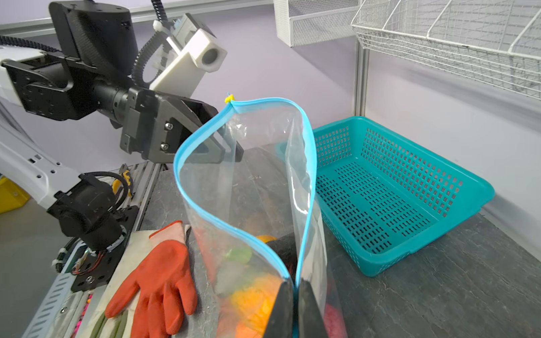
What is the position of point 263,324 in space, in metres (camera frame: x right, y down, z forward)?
(-0.003, 0.090, 0.142)

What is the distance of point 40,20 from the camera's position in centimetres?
53.8

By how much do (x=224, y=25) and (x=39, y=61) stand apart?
0.45 metres

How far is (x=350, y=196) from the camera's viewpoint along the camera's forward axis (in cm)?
50.9

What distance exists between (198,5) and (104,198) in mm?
469

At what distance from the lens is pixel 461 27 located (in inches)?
15.67

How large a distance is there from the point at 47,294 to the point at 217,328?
0.35 m

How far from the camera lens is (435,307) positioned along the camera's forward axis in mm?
310

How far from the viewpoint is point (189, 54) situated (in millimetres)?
241

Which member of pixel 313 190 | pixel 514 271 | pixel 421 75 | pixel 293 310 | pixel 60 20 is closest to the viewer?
pixel 293 310

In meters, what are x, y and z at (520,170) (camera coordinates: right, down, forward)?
(0.446, 0.002, 0.357)

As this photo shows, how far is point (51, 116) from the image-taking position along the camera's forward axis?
29.8 cm

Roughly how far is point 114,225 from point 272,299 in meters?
0.52

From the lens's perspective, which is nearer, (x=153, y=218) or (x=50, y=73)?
(x=50, y=73)

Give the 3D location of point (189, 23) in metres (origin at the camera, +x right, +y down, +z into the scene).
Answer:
(-0.080, -0.138, 0.235)

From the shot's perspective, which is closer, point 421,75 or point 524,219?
point 524,219

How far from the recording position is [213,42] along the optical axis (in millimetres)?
241

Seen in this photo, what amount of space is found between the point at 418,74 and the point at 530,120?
0.26 m

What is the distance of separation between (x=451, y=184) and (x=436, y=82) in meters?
0.25

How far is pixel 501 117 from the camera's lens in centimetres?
37.0

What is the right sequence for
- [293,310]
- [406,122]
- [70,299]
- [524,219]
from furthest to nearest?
[406,122], [70,299], [524,219], [293,310]

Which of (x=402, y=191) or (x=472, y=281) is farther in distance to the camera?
(x=402, y=191)

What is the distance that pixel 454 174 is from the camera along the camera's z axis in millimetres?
371
